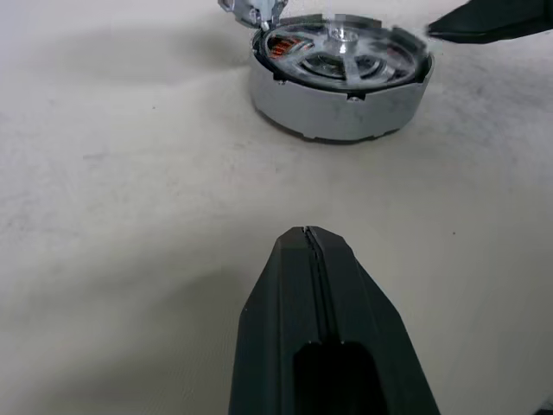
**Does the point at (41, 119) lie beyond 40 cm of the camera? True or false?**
False

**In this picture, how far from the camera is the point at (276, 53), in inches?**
6.8

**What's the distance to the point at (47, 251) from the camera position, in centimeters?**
11.8

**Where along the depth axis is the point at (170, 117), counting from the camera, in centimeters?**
17.2

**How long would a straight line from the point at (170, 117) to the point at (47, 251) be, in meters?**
0.086

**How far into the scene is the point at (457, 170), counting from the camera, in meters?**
0.153

